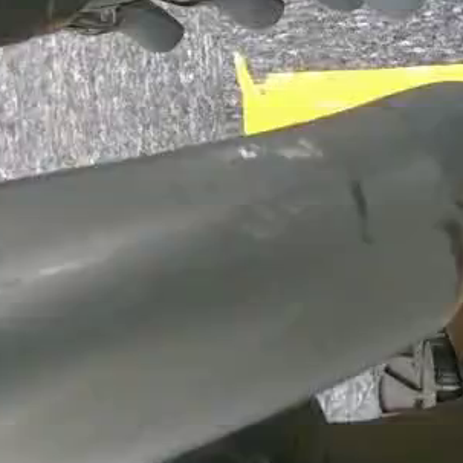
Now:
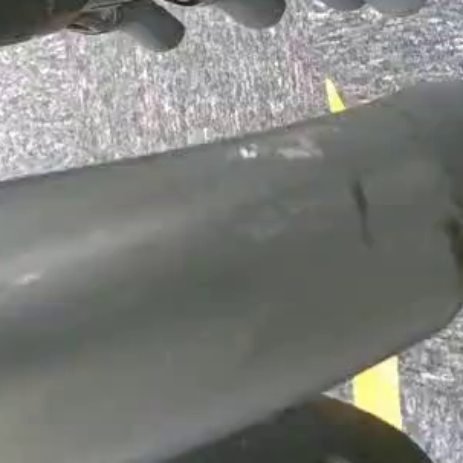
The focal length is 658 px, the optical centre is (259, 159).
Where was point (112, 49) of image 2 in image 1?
hidden
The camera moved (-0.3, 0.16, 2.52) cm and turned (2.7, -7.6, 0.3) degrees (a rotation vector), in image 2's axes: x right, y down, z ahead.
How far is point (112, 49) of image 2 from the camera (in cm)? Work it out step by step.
Match in image 1: hidden, so can't triangulate
Depth by eye ≈ 106.1 cm
